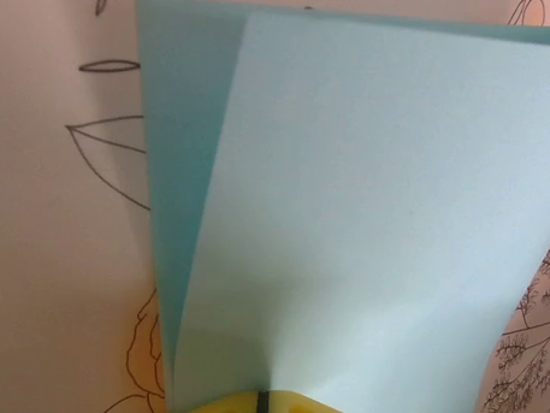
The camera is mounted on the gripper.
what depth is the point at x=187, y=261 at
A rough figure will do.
Along the camera's viewing axis, the point at x=187, y=261 is 3 in out.
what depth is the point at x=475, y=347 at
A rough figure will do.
Along the camera's viewing axis, the point at x=475, y=347 is 5 in out.
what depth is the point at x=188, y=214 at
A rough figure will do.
Along the camera's viewing axis, the point at x=188, y=214 is 3 in out.
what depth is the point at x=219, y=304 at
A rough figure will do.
Along the camera's viewing axis, the point at x=219, y=304 is 3 in out.
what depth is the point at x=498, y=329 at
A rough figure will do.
Along the camera's viewing axis, the point at x=498, y=329 is 6 in out.
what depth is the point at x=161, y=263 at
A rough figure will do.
Along the camera's viewing axis, the point at x=161, y=263 is 3 in out.
